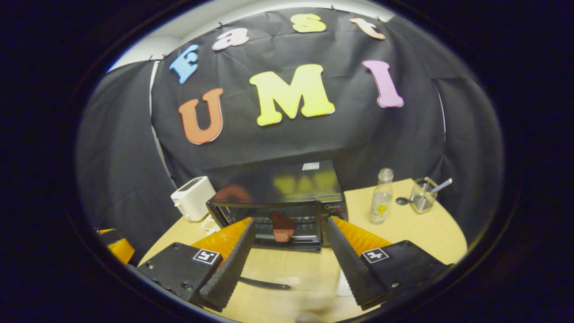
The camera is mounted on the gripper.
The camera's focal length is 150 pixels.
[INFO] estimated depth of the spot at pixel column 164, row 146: 20.0 inches.
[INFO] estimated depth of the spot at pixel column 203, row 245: 3.1 inches.
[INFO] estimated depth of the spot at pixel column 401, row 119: 18.8 inches.
